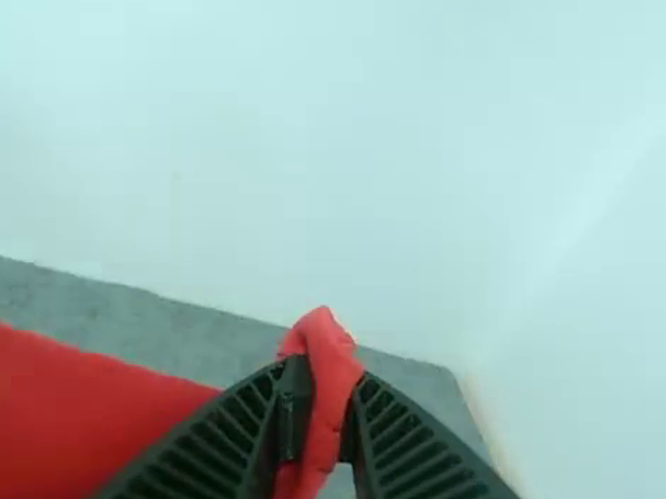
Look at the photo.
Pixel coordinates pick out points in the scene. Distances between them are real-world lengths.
The spot at pixel (282, 289) is how far from the spot at pixel (473, 443)? Answer: 26.7 cm
The spot at pixel (663, 152) is how far from the spot at pixel (227, 454)? Answer: 63.7 cm
The spot at pixel (123, 105) is how far from the spot at pixel (629, 30)? Answer: 45.2 cm
Is the spot at pixel (629, 30) less than 40 cm out from the lens? Answer: no
